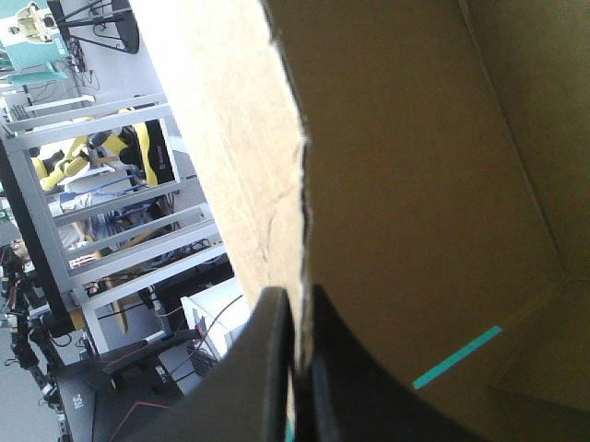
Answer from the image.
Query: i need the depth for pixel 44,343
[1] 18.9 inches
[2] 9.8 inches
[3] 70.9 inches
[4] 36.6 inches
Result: 3
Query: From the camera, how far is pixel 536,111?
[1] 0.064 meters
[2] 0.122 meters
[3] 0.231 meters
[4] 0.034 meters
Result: 3
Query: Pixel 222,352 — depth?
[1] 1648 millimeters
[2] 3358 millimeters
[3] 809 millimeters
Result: 1
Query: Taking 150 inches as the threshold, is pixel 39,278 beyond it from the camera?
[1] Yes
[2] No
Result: 2
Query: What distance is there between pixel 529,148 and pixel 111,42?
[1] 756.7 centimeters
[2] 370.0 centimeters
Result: 2
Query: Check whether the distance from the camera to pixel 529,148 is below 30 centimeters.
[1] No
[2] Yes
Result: 2
